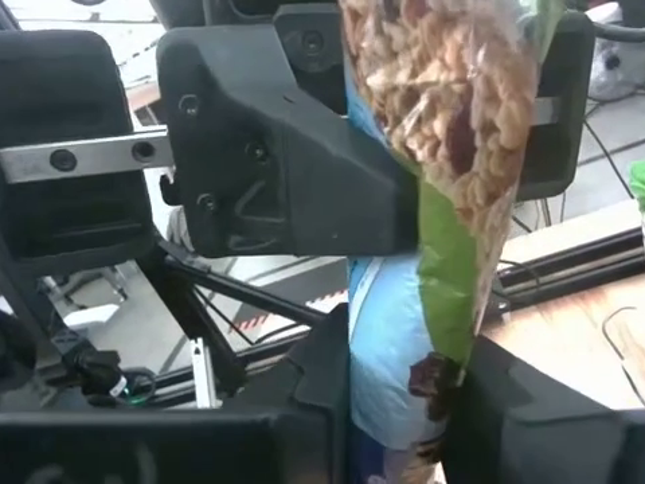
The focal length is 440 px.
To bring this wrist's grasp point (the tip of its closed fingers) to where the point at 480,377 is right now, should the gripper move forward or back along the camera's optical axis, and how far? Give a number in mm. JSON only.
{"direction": "back", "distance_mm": 41}

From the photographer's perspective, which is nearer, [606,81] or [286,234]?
[286,234]

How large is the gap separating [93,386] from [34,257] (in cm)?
71.6

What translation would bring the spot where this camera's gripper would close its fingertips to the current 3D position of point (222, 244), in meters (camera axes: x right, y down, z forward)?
(-0.043, -0.019, 0.014)

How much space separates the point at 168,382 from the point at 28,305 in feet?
0.808

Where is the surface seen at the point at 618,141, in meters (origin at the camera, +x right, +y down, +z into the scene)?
(1.968, -0.665, 2.792)

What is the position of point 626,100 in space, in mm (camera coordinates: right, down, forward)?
(2415, -1125, 3331)

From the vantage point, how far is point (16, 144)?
0.120 meters

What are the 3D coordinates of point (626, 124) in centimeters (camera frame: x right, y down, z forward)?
(215.4, -83.2, 297.1)

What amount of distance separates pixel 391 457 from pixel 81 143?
0.110 m

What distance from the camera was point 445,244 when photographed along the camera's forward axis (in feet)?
0.198

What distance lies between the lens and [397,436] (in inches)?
2.84

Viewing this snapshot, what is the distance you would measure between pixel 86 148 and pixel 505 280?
58.0 centimetres

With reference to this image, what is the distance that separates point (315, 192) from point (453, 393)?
0.041 m

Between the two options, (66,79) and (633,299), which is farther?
(633,299)

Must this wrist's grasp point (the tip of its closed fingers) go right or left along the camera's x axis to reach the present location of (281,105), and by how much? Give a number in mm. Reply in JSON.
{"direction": "left", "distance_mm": 23}

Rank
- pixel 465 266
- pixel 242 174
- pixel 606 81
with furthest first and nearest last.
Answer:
pixel 606 81
pixel 242 174
pixel 465 266

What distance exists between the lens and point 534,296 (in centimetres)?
56.2

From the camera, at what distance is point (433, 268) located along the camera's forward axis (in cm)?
6.2

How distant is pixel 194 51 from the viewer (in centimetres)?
10.4

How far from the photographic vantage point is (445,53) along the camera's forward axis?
0.177ft

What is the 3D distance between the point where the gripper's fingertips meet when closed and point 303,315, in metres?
0.510

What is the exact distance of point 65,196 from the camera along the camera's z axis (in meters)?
0.129

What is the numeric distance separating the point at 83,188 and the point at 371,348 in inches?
4.04

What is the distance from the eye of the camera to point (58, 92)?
12.1 cm

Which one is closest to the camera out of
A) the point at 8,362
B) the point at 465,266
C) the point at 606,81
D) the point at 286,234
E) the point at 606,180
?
the point at 465,266

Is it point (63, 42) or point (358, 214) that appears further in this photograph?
point (63, 42)
